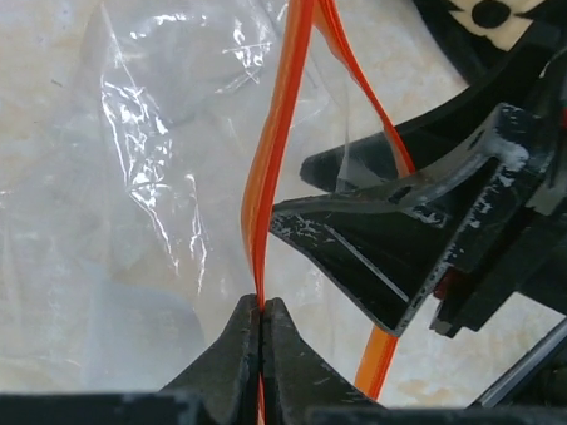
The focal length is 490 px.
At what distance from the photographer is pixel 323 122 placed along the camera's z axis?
0.408 meters

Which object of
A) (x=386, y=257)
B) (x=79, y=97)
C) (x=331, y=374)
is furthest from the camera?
(x=79, y=97)

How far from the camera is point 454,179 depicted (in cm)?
15.2

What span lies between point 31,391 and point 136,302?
7.9 cm

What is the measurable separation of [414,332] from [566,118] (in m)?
0.281

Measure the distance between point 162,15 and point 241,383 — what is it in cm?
35.5

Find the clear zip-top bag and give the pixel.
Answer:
(142, 136)

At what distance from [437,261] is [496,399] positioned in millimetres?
306

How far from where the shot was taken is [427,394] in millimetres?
389

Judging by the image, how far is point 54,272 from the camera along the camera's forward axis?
294 millimetres

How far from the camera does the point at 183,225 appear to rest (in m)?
0.339

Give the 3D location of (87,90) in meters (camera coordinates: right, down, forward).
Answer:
(-0.135, -0.083, 0.336)

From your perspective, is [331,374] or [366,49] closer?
[331,374]

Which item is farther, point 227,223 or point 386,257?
point 227,223

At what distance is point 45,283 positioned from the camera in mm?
290

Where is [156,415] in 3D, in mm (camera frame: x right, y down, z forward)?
(-9, 14, 32)

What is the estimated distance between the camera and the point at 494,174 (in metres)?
0.142

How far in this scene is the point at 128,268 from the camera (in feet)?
1.033
